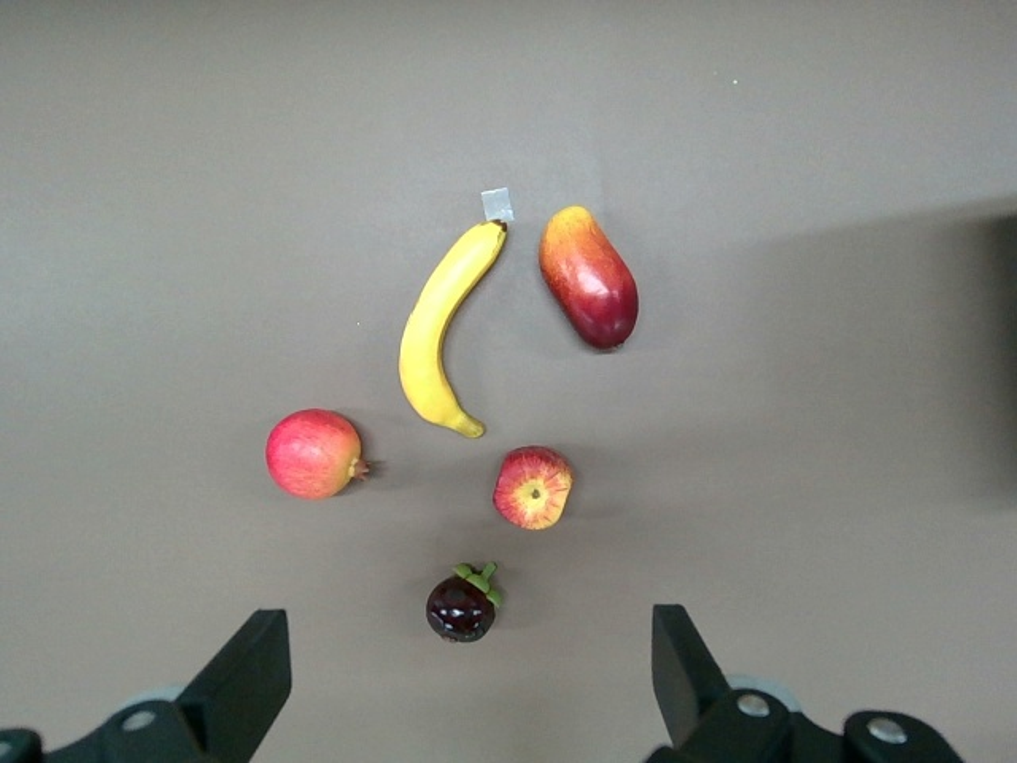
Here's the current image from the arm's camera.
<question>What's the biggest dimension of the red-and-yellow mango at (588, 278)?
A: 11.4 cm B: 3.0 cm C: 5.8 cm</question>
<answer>A</answer>
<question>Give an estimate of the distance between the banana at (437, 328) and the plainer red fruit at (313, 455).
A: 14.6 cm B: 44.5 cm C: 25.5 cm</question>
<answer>A</answer>
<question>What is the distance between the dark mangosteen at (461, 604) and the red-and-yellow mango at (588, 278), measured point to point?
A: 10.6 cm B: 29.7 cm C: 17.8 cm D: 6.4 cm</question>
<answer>B</answer>
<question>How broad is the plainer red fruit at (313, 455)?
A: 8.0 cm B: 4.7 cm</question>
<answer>A</answer>
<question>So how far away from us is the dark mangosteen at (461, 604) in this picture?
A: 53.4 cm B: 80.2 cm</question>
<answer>A</answer>
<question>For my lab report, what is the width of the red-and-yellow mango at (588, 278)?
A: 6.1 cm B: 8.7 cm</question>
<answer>A</answer>
